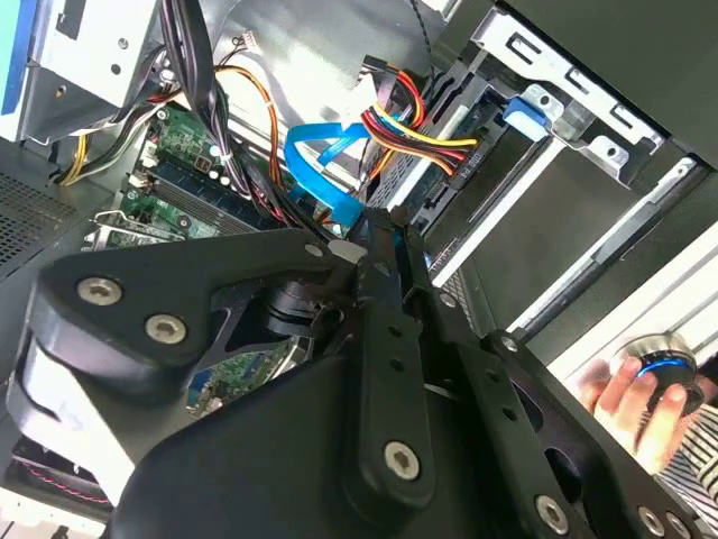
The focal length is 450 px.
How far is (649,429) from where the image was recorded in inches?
15.18

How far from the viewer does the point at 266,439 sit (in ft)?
0.209

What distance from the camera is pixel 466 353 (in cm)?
9.7

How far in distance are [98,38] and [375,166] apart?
0.155 metres

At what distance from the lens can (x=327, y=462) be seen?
2.56 inches

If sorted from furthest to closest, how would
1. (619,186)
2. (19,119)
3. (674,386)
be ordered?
(674,386) > (619,186) > (19,119)

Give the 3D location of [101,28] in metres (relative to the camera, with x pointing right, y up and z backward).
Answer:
(-0.091, 0.085, -0.157)

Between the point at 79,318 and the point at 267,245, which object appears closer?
the point at 79,318

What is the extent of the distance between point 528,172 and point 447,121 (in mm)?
40

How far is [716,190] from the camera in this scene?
166 mm

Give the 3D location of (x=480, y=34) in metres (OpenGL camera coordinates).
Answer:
(0.041, 0.078, -0.147)

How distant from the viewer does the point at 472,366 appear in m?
0.093

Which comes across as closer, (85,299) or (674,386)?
(85,299)

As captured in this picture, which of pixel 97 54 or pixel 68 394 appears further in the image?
pixel 97 54

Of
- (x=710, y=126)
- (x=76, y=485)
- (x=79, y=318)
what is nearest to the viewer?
(x=79, y=318)

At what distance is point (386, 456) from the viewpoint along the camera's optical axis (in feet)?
0.202

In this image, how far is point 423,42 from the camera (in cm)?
29.8

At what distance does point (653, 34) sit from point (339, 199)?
115 mm

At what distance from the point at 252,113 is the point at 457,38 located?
21.0cm

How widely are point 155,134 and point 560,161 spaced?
0.914 feet

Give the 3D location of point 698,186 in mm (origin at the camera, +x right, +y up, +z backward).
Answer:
(129, 30, -166)

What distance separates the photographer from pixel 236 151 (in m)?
0.268
